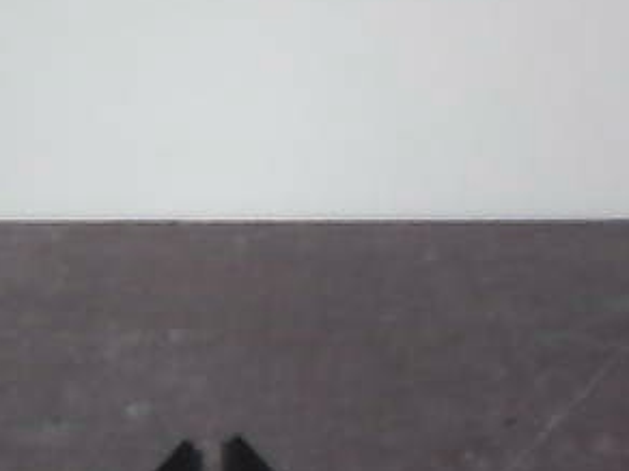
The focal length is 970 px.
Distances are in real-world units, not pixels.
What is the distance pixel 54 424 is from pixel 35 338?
0.094 metres

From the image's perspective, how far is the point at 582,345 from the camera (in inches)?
22.49

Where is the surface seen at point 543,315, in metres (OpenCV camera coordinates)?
(0.137, 0.048, 0.606)

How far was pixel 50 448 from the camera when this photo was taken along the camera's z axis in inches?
17.63

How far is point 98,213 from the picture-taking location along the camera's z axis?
72.0cm

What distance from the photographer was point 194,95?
69.0cm

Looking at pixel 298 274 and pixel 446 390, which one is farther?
pixel 298 274

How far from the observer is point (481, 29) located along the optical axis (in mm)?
689

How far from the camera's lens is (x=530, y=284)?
648 millimetres

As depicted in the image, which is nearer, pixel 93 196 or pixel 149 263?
pixel 149 263

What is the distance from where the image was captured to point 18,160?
697mm

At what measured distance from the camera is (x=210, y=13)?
0.668 meters

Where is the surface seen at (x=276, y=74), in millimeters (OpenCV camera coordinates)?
(-27, -115, 689)

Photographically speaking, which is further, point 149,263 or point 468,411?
point 149,263

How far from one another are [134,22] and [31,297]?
20.7 centimetres

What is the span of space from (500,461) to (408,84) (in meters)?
0.323

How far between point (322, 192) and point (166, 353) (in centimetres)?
23.0

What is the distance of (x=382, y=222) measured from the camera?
29.37 inches

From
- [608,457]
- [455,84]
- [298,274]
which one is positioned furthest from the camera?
[455,84]

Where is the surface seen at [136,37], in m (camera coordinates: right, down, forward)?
(-0.124, -0.139, 0.670)

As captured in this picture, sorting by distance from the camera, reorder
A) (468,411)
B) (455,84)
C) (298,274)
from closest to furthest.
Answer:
(468,411), (298,274), (455,84)

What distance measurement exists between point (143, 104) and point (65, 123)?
5.9 cm

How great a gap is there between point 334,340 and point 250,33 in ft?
0.784
